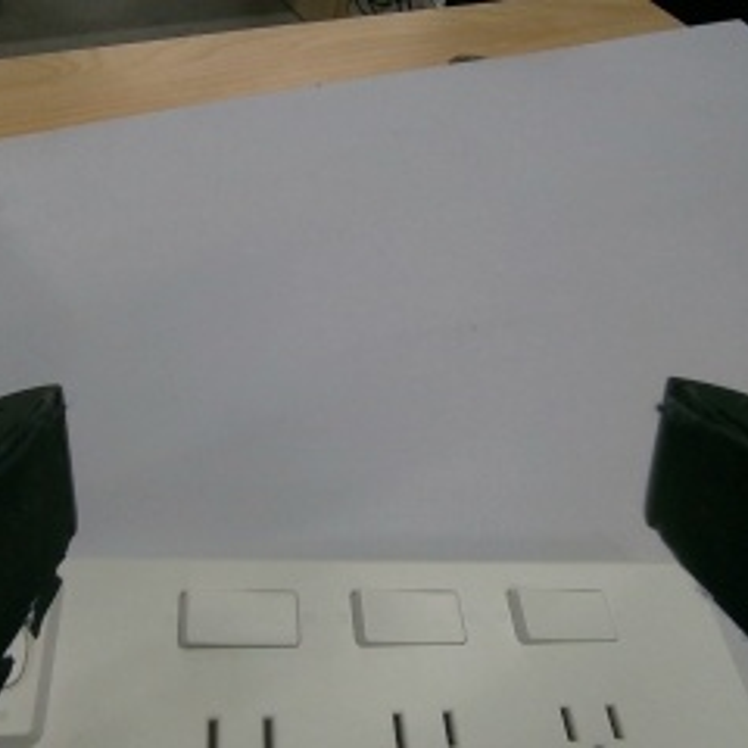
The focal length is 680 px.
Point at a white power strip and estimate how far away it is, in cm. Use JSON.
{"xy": [213, 652], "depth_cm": 16.3}
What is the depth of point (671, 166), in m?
0.384
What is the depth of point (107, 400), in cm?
22.9
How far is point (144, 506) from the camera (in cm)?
20.9
